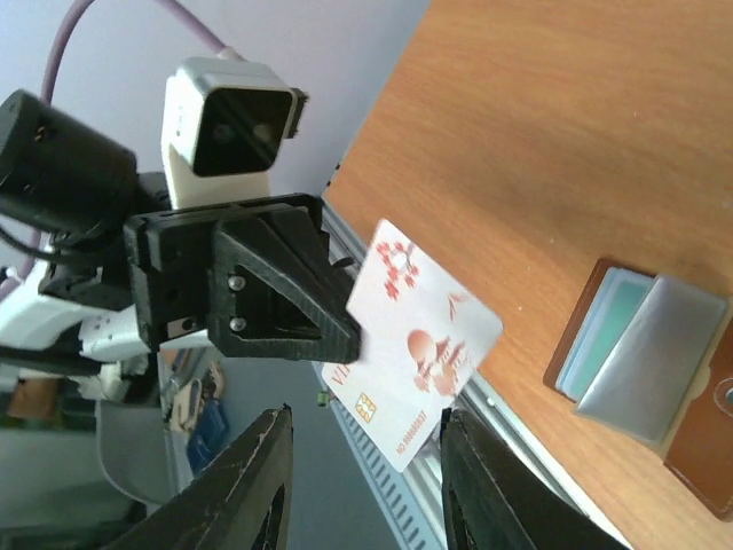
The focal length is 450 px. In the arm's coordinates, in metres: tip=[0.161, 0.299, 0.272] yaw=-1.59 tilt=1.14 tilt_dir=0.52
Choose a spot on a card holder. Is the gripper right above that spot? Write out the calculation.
Card holder: pixel (695, 452)
Spot straight below the gripper: (699, 465)
Gap right in the picture ≈ 0.000 m
Gap up in the picture ≈ 0.006 m
Picture right, in the arm's axes = (cos(yaw), sin(yaw)) = (cos(-1.59), sin(-1.59)) = (-0.019, -1.000)
Picture up, in the arm's axes = (-sin(yaw), cos(yaw)) = (1.000, -0.019)
Move = gap right × picture right + gap up × picture up = 0.000 × (-0.019, -1.000) + 0.006 × (1.000, -0.019) = (0.006, 0.000) m
New position = tip + move = (0.161, 0.299) + (0.006, 0.000) = (0.167, 0.299) m
Distance to move = √(0.006² + 0.000²) = 0.006 m
Lined up (within 0.02 m)? 0.006 < 0.02, so yes
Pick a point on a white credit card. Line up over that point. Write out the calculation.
White credit card: pixel (428, 332)
Spot straight below the gripper: (699, 465)
Gap right in the picture ≈ -0.015 m
Gap up in the picture ≈ 0.034 m
Picture right, in the arm's axes = (cos(yaw), sin(yaw)) = (cos(-1.59), sin(-1.59)) = (-0.019, -1.000)
Picture up, in the arm's axes = (-sin(yaw), cos(yaw)) = (1.000, -0.019)
Move = gap right × picture right + gap up × picture up = -0.015 × (-0.019, -1.000) + 0.034 × (1.000, -0.019) = (0.034, 0.014) m
New position = tip + move = (0.161, 0.299) + (0.034, 0.014) = (0.195, 0.313) m
Distance to move = √(0.034² + 0.014²) = 0.037 m
Lined up to begin with (within 0.02 m)? 0.037 ≥ 0.02, so no
